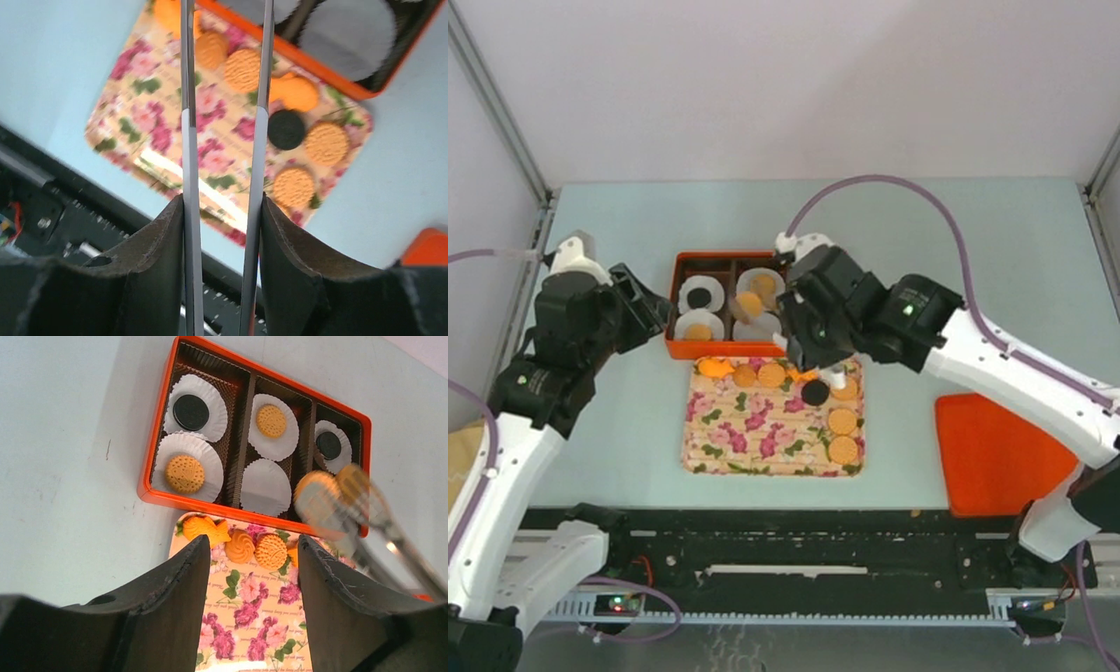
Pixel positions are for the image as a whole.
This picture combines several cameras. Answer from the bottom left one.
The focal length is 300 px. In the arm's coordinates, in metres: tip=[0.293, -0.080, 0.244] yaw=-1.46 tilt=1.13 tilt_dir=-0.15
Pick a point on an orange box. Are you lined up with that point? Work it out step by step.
Orange box: at (168, 498)
Where the gripper would land if lowered vertically: (159, 553)
Gap right in the image ≈ -0.003 m
Gap up in the image ≈ 0.056 m
Image right, in the arm's axes = (cos(yaw), sin(yaw)) = (cos(-1.46), sin(-1.46)) = (0.111, -0.994)
Image up, in the arm's axes = (-sin(yaw), cos(yaw)) = (0.994, 0.111)
Move = gap right × image right + gap up × image up = -0.003 × (0.111, -0.994) + 0.056 × (0.994, 0.111) = (0.055, 0.009) m
New position = tip + move = (0.293, -0.080) + (0.055, 0.009) = (0.348, -0.071) m
Distance to move = √(0.055² + 0.009²) = 0.056 m
Lined up (within 0.02 m)? 0.056 ≥ 0.02, so no
